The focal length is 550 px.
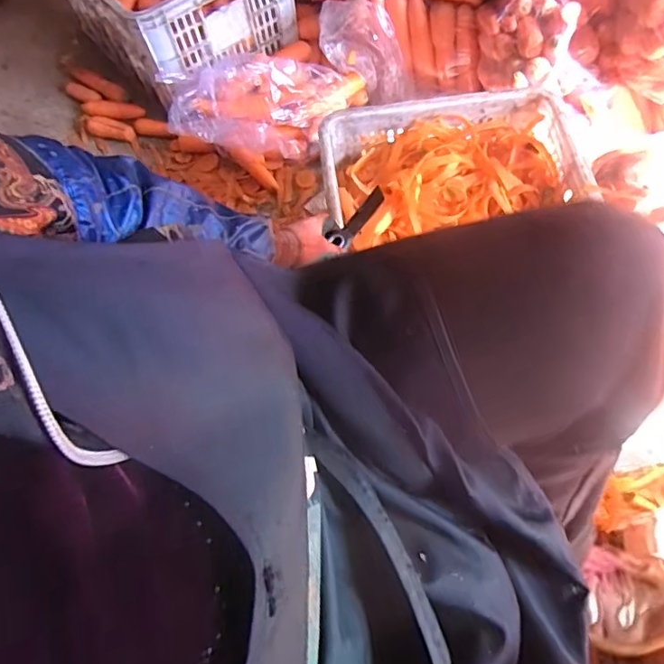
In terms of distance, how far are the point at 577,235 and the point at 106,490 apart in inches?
10.76

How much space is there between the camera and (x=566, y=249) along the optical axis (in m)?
0.316

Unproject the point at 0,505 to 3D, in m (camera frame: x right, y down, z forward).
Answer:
(-0.094, 0.047, 0.169)

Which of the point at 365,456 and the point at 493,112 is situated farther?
the point at 493,112

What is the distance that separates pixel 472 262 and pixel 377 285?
2.51 inches

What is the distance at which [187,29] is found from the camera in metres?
0.985

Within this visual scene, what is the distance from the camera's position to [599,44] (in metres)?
0.862

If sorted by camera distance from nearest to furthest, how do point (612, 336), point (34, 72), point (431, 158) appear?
point (612, 336), point (431, 158), point (34, 72)

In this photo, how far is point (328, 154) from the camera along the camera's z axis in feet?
2.517

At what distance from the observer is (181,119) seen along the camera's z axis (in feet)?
3.403

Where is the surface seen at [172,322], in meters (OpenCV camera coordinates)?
(-0.060, -0.005, 0.210)

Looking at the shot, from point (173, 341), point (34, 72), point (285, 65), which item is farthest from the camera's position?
point (34, 72)

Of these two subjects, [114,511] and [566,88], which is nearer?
[114,511]

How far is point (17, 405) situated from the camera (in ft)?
0.509

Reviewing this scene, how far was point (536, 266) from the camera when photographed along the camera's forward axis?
323mm

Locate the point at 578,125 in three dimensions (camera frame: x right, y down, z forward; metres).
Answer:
(0.435, -0.367, 0.915)

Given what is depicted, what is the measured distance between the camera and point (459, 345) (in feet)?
1.130

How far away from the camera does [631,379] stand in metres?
0.325

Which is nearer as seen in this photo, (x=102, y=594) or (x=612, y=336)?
(x=102, y=594)

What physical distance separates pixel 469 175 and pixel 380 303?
0.509 m

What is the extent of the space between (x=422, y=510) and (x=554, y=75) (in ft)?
2.679

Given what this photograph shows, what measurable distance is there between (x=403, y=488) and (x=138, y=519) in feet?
0.737

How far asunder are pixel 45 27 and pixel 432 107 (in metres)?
1.185
